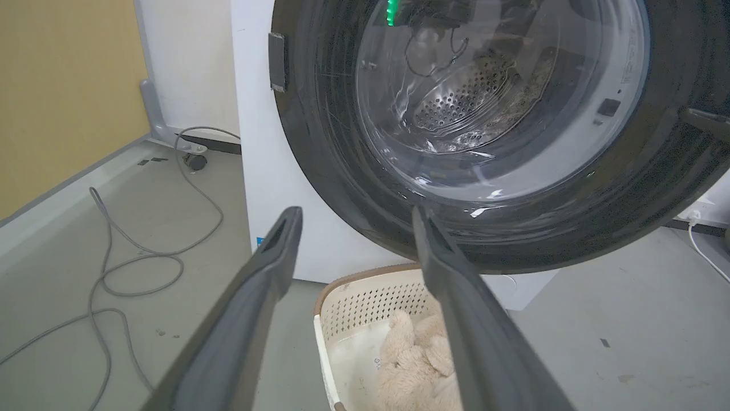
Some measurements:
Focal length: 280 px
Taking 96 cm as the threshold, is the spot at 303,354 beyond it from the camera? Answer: Nope.
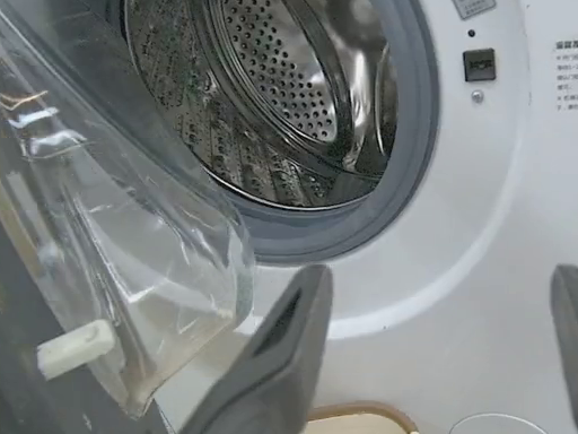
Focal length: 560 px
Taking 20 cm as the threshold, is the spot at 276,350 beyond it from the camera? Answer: Nope.
